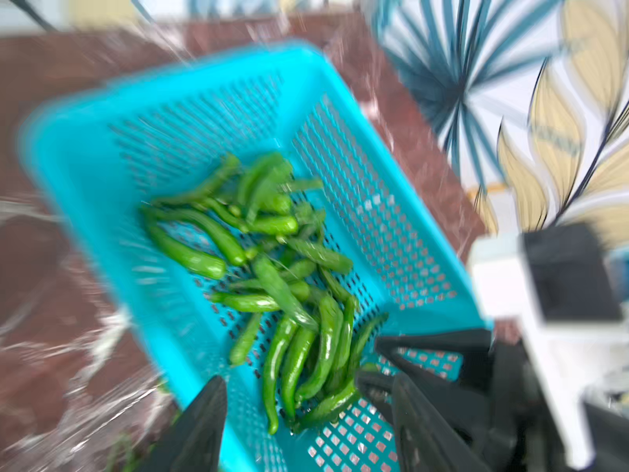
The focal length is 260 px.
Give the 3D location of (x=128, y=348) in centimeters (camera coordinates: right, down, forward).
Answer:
(-16.9, 9.5, 23.4)

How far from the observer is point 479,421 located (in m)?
0.133

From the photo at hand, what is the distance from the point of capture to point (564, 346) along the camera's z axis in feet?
0.381

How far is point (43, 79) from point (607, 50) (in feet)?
2.211

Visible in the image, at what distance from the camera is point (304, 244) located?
30.0 cm

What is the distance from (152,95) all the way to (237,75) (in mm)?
77

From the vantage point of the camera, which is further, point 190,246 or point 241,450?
point 190,246

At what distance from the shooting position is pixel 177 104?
0.211 meters

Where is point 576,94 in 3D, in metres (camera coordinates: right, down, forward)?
(0.382, -0.193, 0.396)

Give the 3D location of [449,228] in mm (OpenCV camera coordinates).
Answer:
(231, -12, 459)

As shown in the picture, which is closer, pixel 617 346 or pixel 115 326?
pixel 617 346

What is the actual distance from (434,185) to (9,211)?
0.545 metres

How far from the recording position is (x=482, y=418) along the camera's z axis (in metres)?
0.133

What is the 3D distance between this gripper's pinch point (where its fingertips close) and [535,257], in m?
0.109

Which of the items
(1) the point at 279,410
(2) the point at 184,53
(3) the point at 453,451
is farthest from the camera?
(2) the point at 184,53

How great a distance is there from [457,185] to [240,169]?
39.9 centimetres

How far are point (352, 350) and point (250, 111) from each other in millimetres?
275

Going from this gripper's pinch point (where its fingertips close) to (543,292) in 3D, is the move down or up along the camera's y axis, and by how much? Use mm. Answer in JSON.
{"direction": "up", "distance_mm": 27}

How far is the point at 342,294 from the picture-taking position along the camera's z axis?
0.314m

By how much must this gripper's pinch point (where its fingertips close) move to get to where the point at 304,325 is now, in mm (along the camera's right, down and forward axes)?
(-8, 38, 182)

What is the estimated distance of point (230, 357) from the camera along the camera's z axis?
10.18 inches

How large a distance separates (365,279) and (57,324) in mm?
320

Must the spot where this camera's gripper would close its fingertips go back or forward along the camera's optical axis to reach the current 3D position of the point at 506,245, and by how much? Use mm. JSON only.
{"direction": "forward", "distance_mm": 31}

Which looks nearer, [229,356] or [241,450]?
[241,450]

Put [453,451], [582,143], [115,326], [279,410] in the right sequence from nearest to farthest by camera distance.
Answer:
[453,451]
[115,326]
[279,410]
[582,143]

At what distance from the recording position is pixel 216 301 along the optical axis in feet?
0.885

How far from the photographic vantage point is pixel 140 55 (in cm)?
31.0
